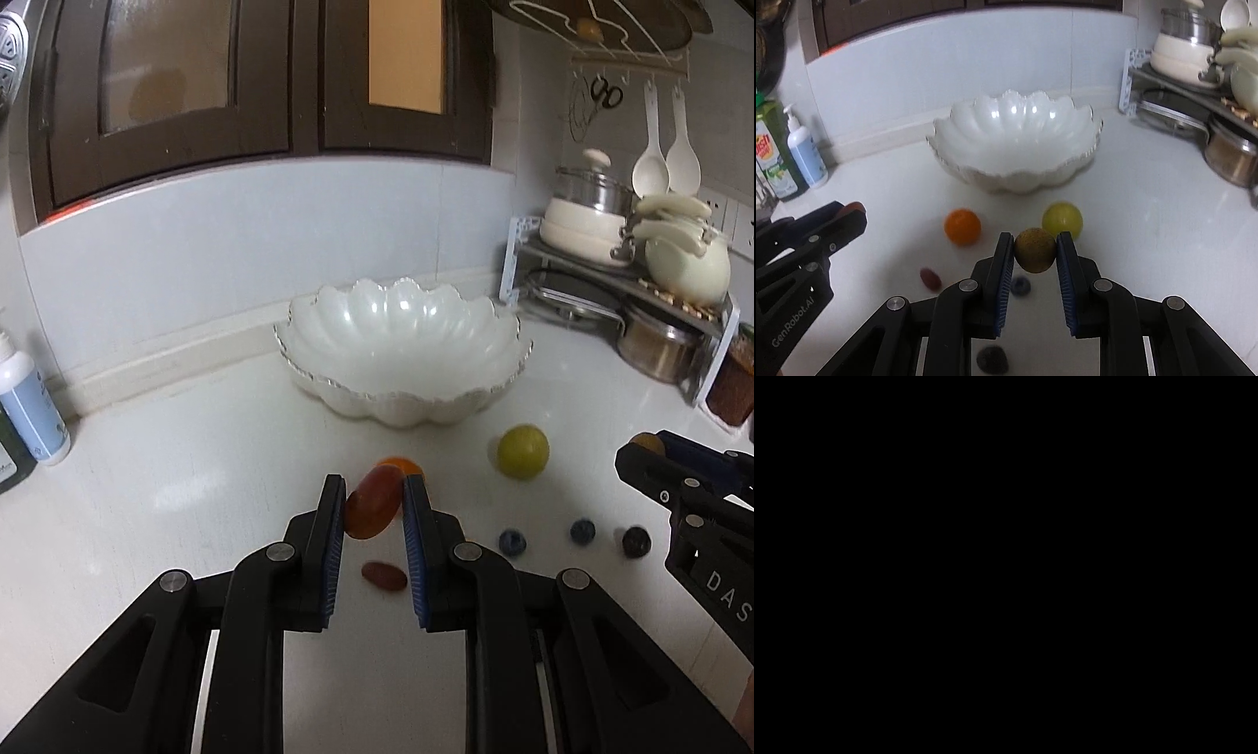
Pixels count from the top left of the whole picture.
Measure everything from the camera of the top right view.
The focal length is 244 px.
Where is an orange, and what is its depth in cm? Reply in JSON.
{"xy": [962, 226], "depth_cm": 26.7}
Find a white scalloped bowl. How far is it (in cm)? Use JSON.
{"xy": [960, 143], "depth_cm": 42.9}
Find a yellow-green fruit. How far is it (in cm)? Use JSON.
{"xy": [1062, 219], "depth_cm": 26.4}
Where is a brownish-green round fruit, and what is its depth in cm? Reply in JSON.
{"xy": [1035, 251], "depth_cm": 11.0}
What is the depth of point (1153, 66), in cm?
44.5
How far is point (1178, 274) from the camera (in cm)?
23.3
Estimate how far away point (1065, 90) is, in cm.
55.1
